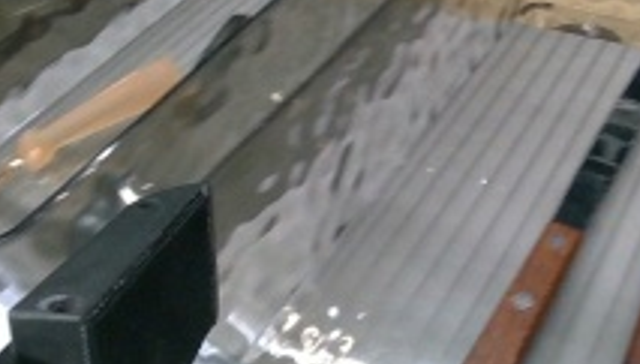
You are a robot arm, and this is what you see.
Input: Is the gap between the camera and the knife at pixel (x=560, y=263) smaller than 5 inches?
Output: no
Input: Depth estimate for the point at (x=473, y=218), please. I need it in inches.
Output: 9.7
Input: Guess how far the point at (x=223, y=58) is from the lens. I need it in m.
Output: 0.225
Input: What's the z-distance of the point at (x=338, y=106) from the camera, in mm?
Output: 221
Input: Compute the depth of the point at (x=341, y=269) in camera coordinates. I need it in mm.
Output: 244
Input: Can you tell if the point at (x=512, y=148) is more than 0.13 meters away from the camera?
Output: yes
